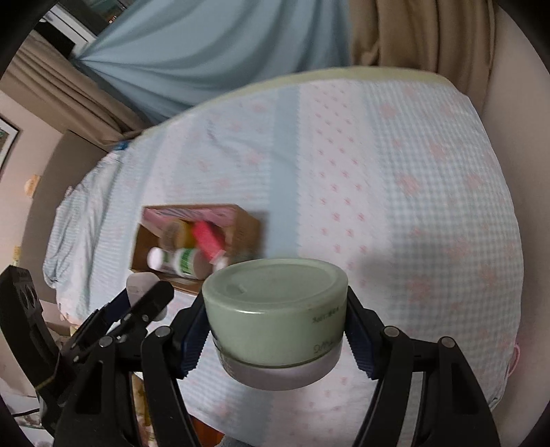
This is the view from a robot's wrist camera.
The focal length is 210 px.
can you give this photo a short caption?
a black gripper holds a jar above a bed with a patterned cover and a small open box of items.

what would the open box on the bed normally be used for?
it's normally used for holding and carrying small items so they stay together.

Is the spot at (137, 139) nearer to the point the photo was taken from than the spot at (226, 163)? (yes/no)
no

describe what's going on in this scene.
a black gripper is holding a jar with a pale green lid over a bed covered in a light, patterned spread. an open box with a few bottles and a red item inside sits on the left side of the bed. curtains hang at the far end, and a blue-grey cloth is draped there too.

